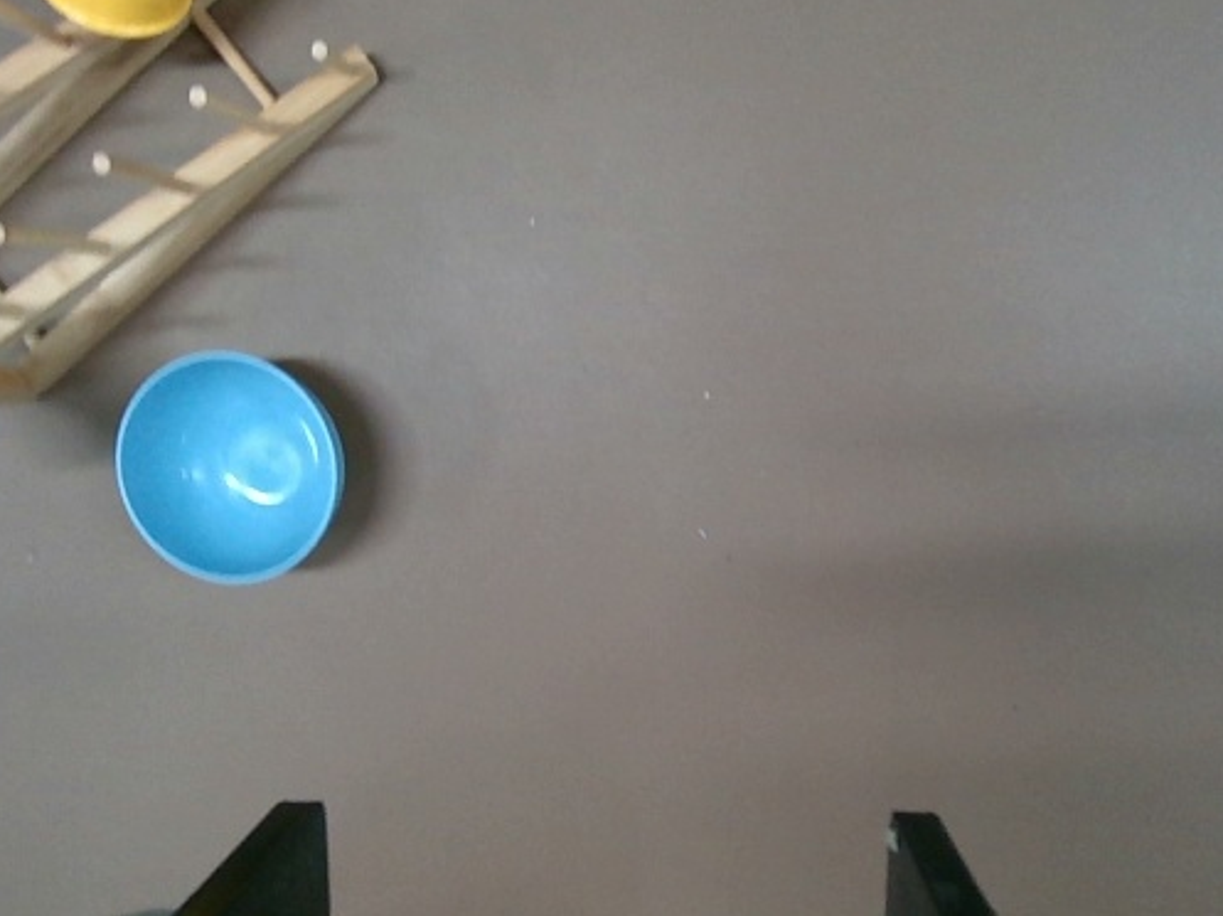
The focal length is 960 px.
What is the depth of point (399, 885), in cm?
63.7
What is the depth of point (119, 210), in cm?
59.4
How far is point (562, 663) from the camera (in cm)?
61.2
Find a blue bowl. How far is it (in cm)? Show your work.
Position in the image: (227, 449)
Edge pixels: (145, 384), (312, 551)
Span in the image = sqrt((312 - 145)^2 + (551 - 384)^2) = 236 px
Actual span: about 13.5 cm
Distance = focal length * actual span / span in the image = 960 * 13.5 / 236 = 54.9 cm
